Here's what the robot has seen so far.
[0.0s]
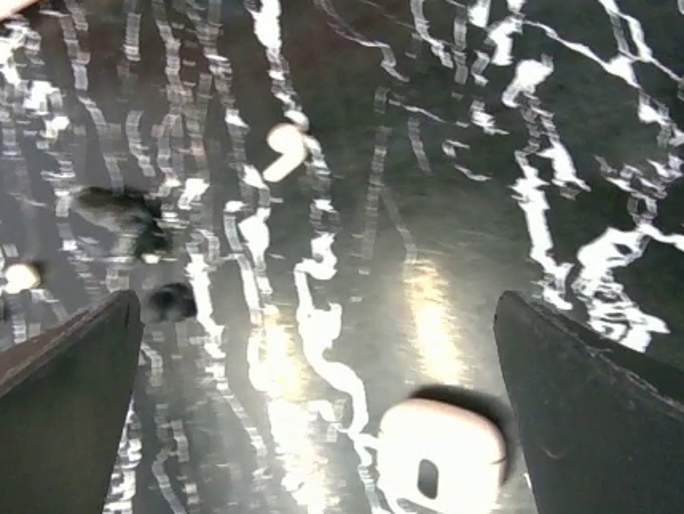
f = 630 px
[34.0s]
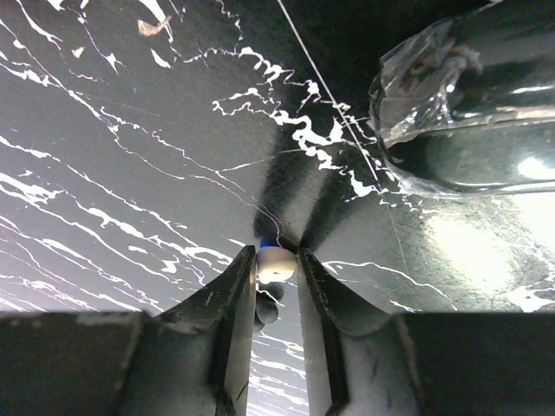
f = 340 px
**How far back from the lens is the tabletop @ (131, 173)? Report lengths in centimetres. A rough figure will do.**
14 centimeters

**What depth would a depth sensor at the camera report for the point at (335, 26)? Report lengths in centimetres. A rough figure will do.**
8 centimeters

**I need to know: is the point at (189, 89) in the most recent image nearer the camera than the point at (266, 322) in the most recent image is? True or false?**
true

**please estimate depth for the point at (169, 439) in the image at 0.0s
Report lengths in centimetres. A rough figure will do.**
38 centimeters

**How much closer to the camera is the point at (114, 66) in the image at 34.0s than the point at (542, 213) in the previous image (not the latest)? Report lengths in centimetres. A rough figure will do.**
16 centimeters

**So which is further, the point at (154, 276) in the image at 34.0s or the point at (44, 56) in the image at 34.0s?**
the point at (154, 276) in the image at 34.0s

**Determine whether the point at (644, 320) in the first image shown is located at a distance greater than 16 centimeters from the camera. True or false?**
true

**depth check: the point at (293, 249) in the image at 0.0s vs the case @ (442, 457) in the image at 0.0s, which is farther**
the point at (293, 249) in the image at 0.0s

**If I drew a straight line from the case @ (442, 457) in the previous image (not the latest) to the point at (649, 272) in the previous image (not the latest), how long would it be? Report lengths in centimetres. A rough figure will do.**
11 centimeters

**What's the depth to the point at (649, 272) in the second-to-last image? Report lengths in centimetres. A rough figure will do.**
24 centimeters

